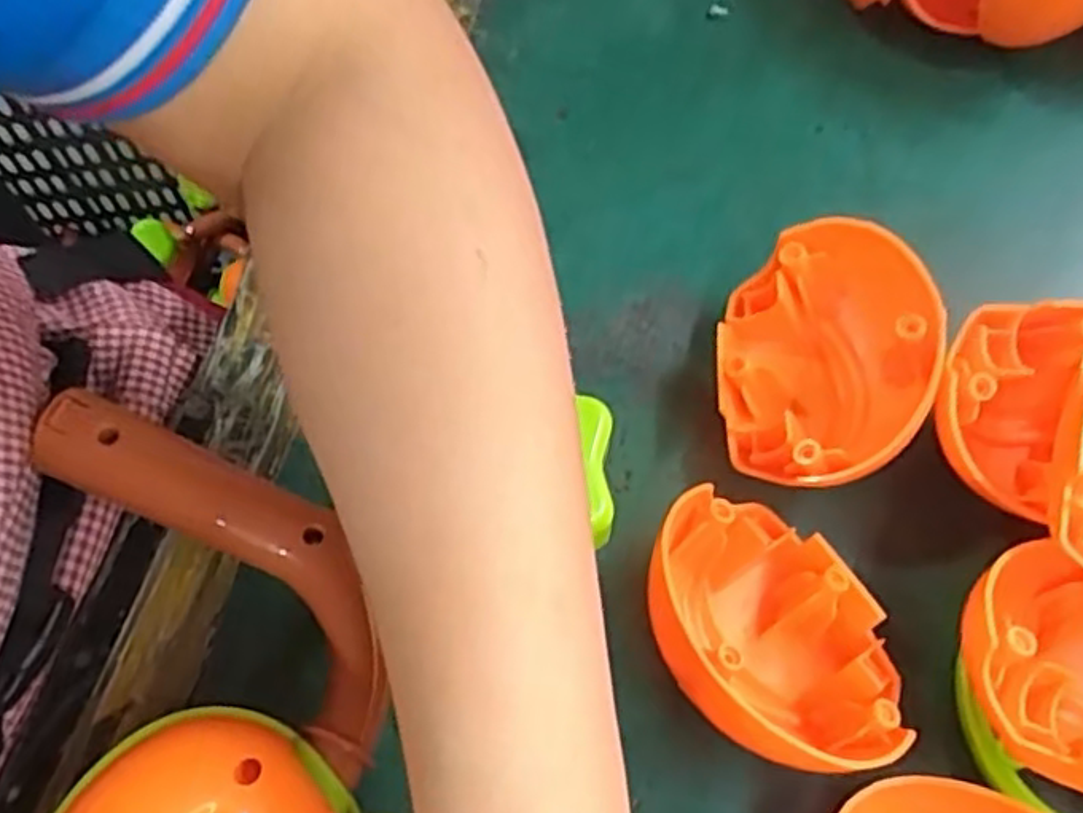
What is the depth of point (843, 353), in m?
0.291
